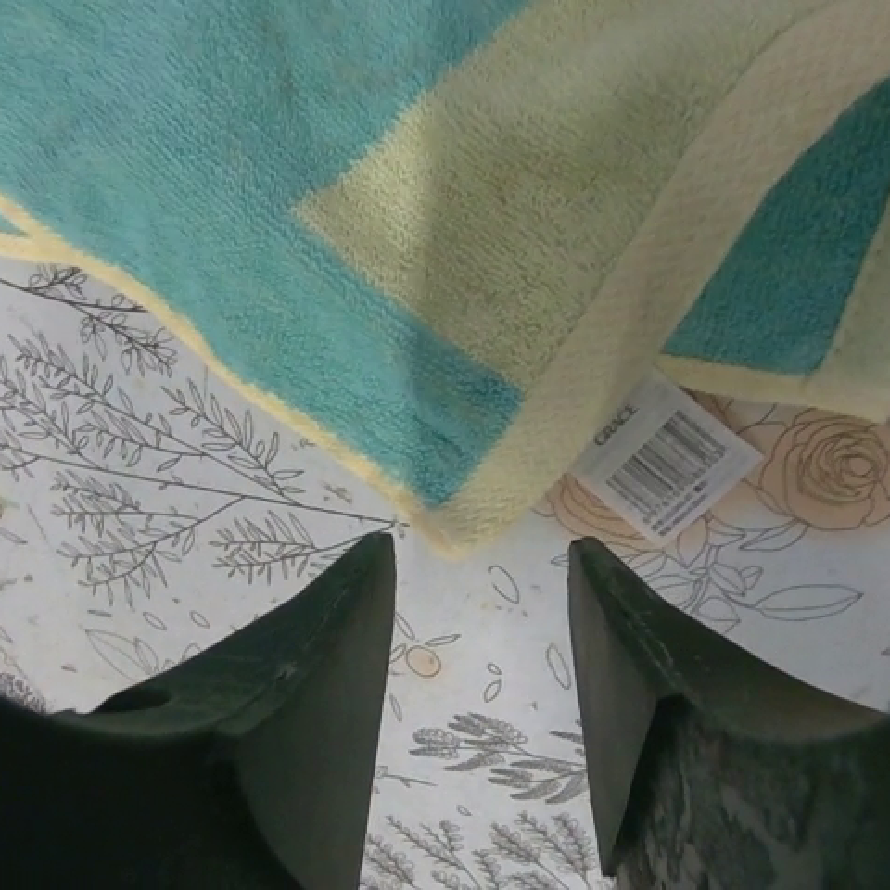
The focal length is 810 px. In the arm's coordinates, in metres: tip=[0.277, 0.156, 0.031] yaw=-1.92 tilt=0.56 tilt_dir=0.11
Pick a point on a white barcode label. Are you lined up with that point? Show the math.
White barcode label: at (664, 462)
Going straight down, the gripper lands at: (513, 492)
Gap right in the image ~ 0.031 m
Gap up in the image ~ 0.009 m
Image right, in the arm's axes = (cos(yaw), sin(yaw)) = (cos(-1.92), sin(-1.92)) = (-0.342, -0.940)
Image up, in the arm's axes = (-sin(yaw), cos(yaw)) = (0.940, -0.342)
Move = gap right * image right + gap up * image up = 0.031 * (-0.342, -0.940) + 0.009 * (0.940, -0.342) = (-0.002, -0.032) m
New position = tip + move = (0.277, 0.156) + (-0.002, -0.032) = (0.275, 0.124) m
Length of the move = sqrt((-0.002)**2 + (-0.032)**2) = 0.032 m
Lined up (within 0.02 m)? 0.032 >= 0.02, so no
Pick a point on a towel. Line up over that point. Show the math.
Towel: at (451, 208)
Going straight down, the gripper lands at: (513, 492)
Gap right in the image ~ -0.012 m
Gap up in the image ~ 0.059 m
Image right, in the arm's axes = (cos(yaw), sin(yaw)) = (cos(-1.92), sin(-1.92)) = (-0.342, -0.940)
Image up, in the arm's axes = (-sin(yaw), cos(yaw)) = (0.940, -0.342)
Move = gap right * image right + gap up * image up = -0.012 * (-0.342, -0.940) + 0.059 * (0.940, -0.342) = (0.060, -0.009) m
New position = tip + move = (0.277, 0.156) + (0.060, -0.009) = (0.337, 0.147) m
Length of the move = sqrt(0.060**2 + (-0.009)**2) = 0.061 m
Already lined up (within 0.02 m)? 0.061 >= 0.02, so no
